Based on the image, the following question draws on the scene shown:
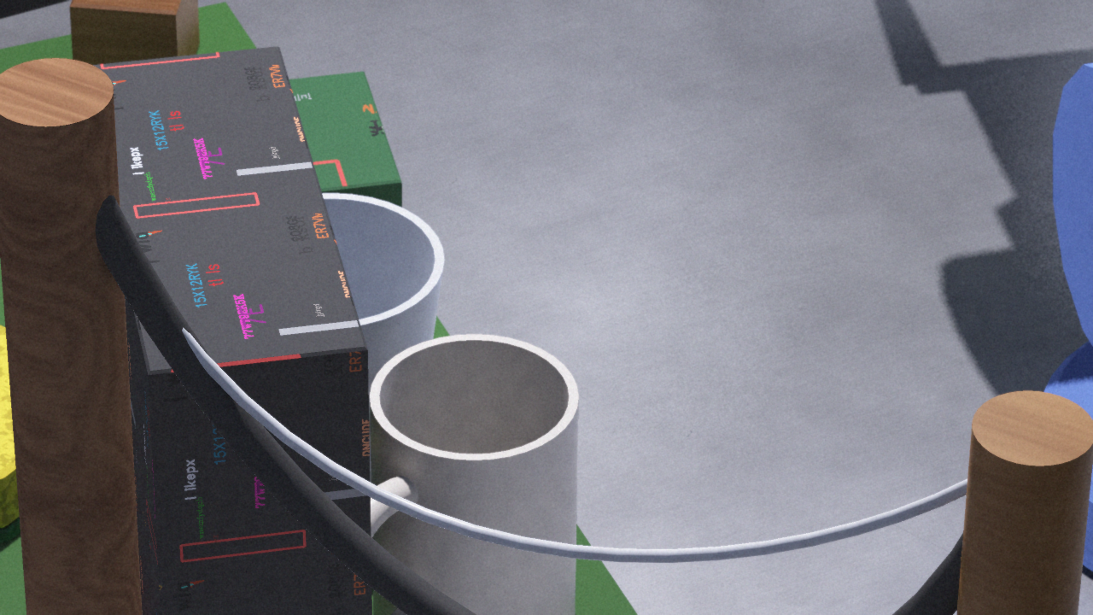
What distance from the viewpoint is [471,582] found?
1444 mm

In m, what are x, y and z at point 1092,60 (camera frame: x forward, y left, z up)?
(1.777, -0.211, 0.096)

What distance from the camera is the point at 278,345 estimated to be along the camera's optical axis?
4.101 feet

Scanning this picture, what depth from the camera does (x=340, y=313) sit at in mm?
1262

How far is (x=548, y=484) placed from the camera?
1.434 m

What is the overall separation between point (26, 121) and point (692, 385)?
2.008 feet

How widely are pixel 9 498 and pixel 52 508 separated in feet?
1.449

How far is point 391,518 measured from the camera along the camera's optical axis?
4.741 ft

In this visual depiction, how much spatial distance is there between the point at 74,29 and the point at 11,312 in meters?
0.687

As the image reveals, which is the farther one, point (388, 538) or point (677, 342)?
point (677, 342)

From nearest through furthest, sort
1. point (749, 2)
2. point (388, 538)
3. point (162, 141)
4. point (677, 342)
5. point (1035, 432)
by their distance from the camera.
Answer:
point (1035, 432) < point (162, 141) < point (388, 538) < point (677, 342) < point (749, 2)

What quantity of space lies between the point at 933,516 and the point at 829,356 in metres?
0.095

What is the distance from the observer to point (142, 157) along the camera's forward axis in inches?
52.09

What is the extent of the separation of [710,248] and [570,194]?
61mm

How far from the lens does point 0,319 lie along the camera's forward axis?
163.1 centimetres

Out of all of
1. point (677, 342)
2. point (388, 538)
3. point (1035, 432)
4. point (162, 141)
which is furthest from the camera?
point (677, 342)

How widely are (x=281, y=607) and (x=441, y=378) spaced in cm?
19.1

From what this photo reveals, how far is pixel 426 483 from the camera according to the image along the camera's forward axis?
1.425 meters

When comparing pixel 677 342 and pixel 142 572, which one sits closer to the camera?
pixel 142 572

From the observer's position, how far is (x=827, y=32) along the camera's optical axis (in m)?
1.791

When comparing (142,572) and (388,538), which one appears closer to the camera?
(142,572)

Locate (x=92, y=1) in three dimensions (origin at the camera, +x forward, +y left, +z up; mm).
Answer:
(1727, 171, 115)

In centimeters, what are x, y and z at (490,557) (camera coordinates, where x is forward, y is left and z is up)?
(143.9, 1.8, -7.8)
